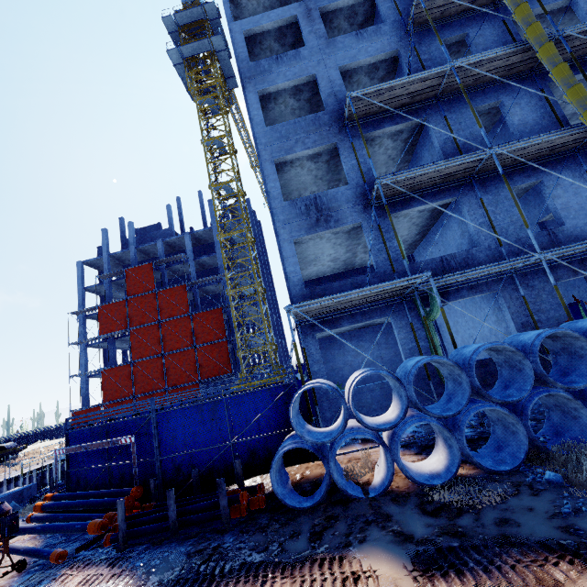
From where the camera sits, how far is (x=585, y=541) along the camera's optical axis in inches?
136

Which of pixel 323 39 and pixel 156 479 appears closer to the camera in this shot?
pixel 156 479

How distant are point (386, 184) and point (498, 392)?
764 cm

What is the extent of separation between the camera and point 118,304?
36.8 meters

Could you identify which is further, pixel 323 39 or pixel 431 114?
pixel 323 39

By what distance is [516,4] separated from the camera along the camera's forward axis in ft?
35.1

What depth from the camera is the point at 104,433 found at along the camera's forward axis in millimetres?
8742

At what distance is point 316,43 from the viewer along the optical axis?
14.4 metres

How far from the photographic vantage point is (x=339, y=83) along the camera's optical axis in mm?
13688

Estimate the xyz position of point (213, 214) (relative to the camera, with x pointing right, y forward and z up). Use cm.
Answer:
(-1105, 4041, 1092)

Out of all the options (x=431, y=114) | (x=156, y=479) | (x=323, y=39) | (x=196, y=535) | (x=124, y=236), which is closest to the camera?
(x=196, y=535)

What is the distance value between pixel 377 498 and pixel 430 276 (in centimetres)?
536

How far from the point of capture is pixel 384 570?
3717 millimetres

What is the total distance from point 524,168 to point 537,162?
17.0 inches

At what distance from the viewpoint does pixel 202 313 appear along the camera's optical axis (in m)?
35.2

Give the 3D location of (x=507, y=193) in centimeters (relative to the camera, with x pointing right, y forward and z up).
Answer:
(842, 1154, 395)

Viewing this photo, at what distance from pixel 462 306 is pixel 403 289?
7.01m

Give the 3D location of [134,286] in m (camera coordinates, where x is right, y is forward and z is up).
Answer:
(-20.15, 37.16, 0.87)

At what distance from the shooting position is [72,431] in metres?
9.32

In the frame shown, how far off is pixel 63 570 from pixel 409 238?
57.6 ft

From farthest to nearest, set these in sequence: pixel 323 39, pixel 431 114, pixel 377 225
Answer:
pixel 323 39 → pixel 431 114 → pixel 377 225

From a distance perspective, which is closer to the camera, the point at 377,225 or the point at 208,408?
the point at 208,408

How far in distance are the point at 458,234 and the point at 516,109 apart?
5465mm
